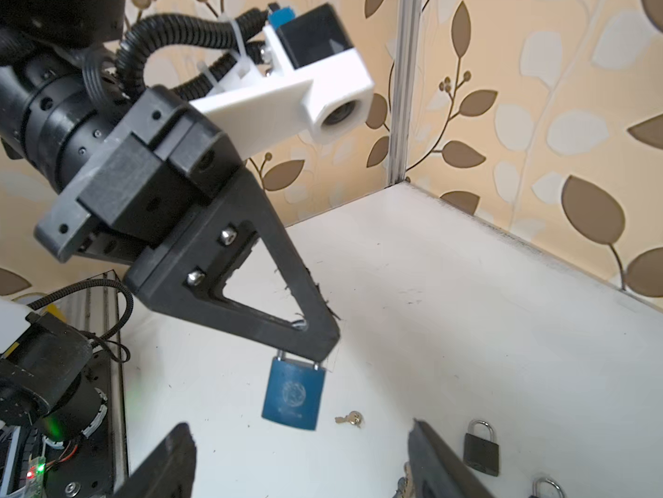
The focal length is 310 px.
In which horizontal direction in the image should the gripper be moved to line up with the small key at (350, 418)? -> right
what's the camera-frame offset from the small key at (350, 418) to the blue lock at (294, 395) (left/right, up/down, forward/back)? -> left by 6.1 cm, up by 12.2 cm, back by 23.9 cm
